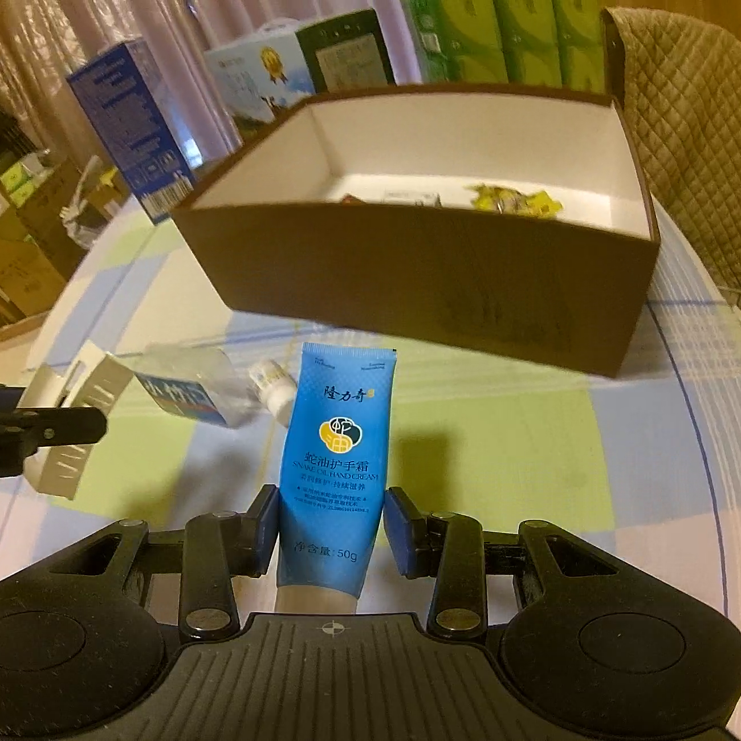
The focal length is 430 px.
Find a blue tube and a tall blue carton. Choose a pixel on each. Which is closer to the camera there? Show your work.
Blue tube: at (334, 454), depth ≈ 15.5 cm
Tall blue carton: at (119, 88), depth ≈ 39.6 cm
Compare the depths: 15.5 < 39.6
Closer to the camera: blue tube
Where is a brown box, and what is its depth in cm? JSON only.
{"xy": [556, 292], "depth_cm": 21.4}
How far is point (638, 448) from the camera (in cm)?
21.6
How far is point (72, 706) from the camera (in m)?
0.034
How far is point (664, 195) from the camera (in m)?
0.494
